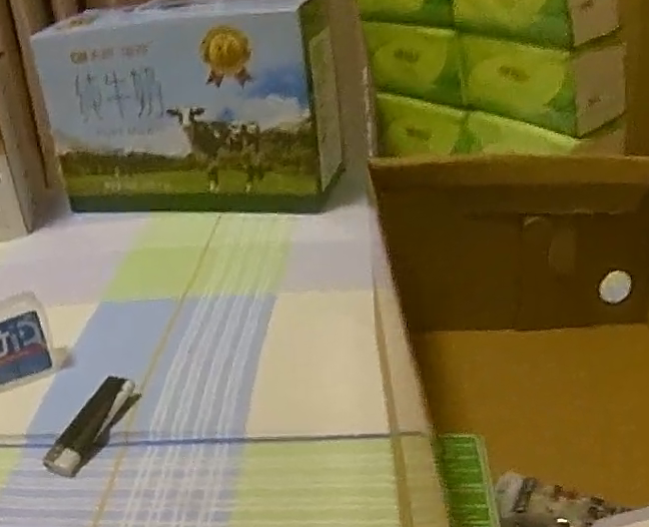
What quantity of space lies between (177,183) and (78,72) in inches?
5.92

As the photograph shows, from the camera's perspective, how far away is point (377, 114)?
84.4 centimetres

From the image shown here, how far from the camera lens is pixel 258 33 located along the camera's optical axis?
0.657 metres

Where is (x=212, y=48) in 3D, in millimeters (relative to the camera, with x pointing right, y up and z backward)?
(-93, 200, -670)

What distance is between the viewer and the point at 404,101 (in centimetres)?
79.8

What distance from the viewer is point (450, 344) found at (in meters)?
0.518

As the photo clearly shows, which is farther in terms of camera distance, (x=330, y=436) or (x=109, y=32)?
(x=109, y=32)

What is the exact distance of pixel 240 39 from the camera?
66.2 centimetres

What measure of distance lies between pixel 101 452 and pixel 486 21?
506 mm

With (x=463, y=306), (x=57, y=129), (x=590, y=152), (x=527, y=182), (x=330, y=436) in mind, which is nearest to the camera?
(x=330, y=436)

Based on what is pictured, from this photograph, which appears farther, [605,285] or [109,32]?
[109,32]

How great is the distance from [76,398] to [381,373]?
0.681ft

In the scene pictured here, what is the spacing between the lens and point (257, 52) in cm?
66.5

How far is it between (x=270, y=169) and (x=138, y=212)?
0.499ft

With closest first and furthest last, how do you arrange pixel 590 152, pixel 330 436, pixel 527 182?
pixel 330 436
pixel 527 182
pixel 590 152

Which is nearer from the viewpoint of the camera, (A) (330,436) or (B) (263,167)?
(A) (330,436)

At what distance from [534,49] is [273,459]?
17.25 inches

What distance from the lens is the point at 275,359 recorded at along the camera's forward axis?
0.518 meters

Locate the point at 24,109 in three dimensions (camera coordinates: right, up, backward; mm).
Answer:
(-325, 186, -793)

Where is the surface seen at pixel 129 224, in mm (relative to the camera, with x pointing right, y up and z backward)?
(-192, 42, -740)

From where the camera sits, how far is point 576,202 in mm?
487

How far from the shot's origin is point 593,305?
0.524 metres

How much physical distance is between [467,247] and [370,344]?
3.82 inches
